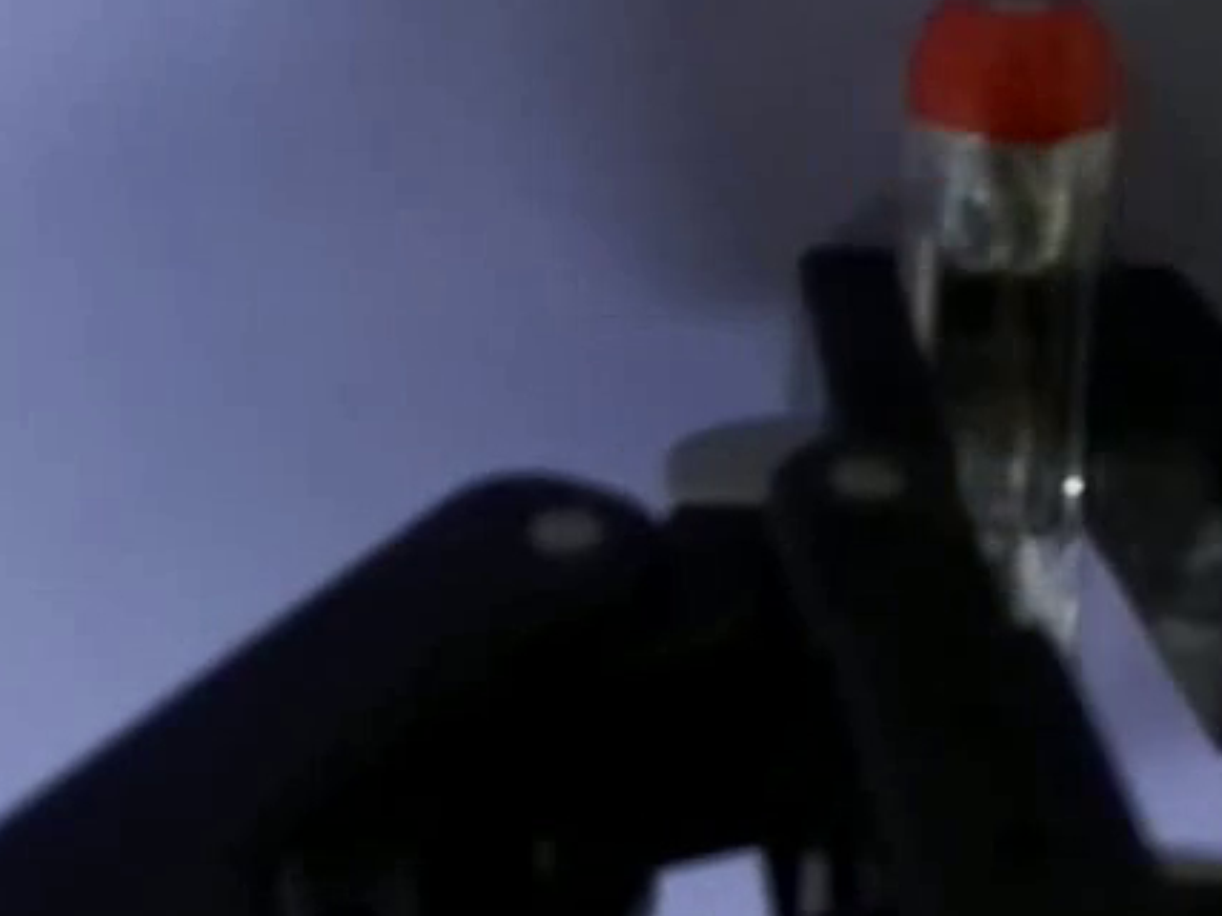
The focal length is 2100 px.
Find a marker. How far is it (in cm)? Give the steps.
Position in the image: (1014, 256)
Edges: (910, 312), (1090, 321)
Apparent span = sqrt((1090 - 910)^2 + (321 - 312)^2) = 180 px
Physical span: about 1.3 cm
Depth = focal length * physical span / apparent span = 2100 * 1.3 / 180 = 15.2 cm
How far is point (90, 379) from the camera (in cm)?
17.9
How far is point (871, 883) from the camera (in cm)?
9.1
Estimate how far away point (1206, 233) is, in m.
0.173
